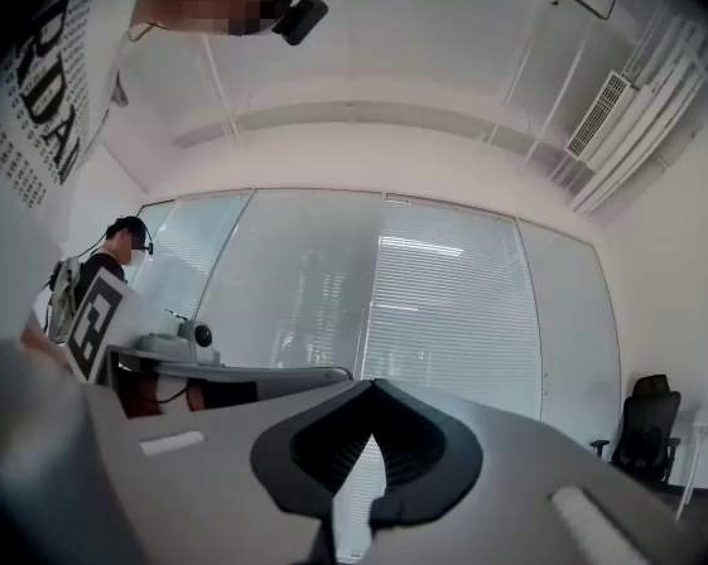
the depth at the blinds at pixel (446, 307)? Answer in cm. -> 105.0
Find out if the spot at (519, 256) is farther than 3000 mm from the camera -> no
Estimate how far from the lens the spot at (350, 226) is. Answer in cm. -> 133.1
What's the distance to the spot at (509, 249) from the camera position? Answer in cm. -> 117.7
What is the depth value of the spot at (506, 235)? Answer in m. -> 1.227
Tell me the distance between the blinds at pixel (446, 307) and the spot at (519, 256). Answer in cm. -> 79.4
